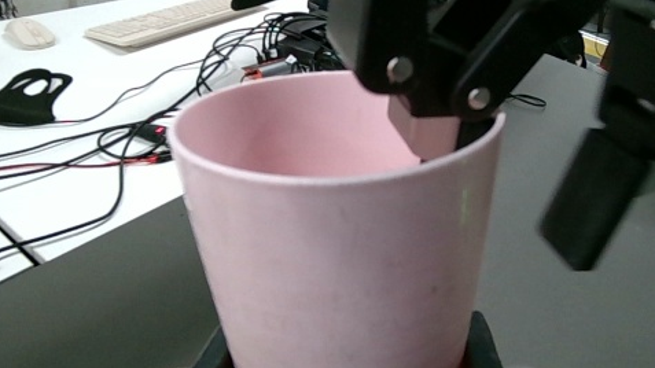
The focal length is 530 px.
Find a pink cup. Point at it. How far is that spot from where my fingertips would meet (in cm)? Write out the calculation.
Where the fingertips would meet: at (356, 360), depth ≈ 16.4 cm
Pink cup: at (341, 246), depth ≈ 8.8 cm
Ahead = object depth − fingertip depth = 8.8 − 16.4 = -7.6 cm
Right of the fingertips ≈ 0.2 cm
Down from the fingertips ≈ -4.8 cm
Distance = √(ahead² + right² + down²) = √((-7.6)² + 0.2² + (-4.8)²) = 9.0 cm
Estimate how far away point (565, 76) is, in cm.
124.9
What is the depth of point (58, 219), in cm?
64.8
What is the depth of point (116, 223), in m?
0.656
